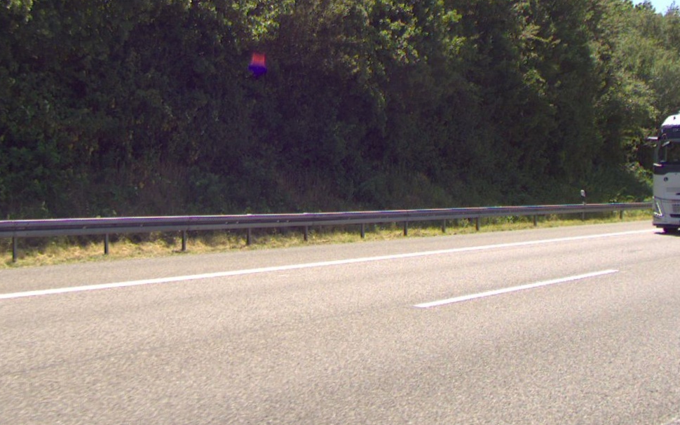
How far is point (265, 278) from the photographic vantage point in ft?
34.8

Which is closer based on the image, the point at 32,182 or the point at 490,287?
the point at 490,287

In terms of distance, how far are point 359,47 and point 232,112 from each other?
575 cm

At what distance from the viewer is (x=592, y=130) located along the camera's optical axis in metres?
40.4

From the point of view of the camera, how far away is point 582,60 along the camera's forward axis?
125 ft

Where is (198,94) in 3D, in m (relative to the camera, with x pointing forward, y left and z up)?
(19.48, 4.05, 3.26)

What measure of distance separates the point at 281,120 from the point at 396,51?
208 inches

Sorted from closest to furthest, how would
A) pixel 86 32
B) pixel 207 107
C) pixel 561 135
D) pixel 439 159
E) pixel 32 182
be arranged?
pixel 32 182, pixel 86 32, pixel 207 107, pixel 439 159, pixel 561 135

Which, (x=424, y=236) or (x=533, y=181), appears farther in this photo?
(x=533, y=181)

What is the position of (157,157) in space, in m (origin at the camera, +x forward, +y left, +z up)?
(19.08, 5.15, 1.48)

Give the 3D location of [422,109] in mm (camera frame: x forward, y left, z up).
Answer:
(30025, -3398, 4225)

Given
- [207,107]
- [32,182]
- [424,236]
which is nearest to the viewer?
[32,182]

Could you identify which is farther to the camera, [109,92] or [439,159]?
[439,159]

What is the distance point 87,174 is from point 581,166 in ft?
101

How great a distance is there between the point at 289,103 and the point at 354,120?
8.18ft

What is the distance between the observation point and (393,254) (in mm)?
14423

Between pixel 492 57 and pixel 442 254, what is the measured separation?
2088 cm

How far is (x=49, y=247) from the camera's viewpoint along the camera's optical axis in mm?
14169

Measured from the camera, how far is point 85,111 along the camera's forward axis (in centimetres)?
1717

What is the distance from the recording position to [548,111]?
35.3 meters

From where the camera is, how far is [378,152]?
2954cm

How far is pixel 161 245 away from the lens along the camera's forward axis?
15.9 meters

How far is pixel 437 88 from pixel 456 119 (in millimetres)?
3407
